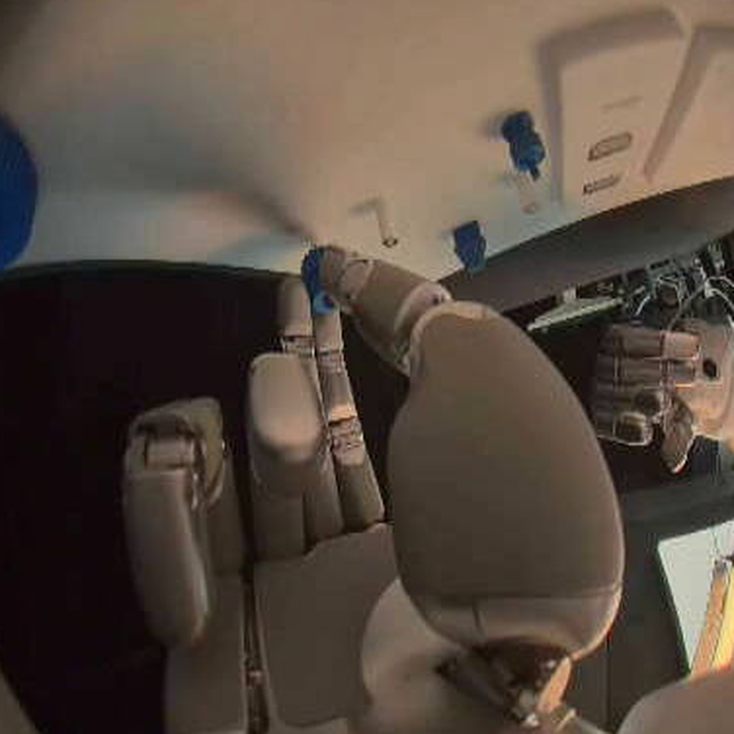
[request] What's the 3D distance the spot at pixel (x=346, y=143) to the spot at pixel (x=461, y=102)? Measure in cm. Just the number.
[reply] 4.3
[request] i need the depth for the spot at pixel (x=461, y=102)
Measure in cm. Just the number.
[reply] 7.1
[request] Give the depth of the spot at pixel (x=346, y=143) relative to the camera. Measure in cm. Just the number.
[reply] 8.4
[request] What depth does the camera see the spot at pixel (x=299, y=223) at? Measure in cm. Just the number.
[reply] 12.5
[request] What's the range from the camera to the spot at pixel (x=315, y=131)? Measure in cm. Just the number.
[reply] 7.6
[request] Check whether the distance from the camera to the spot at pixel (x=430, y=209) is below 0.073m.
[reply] No.
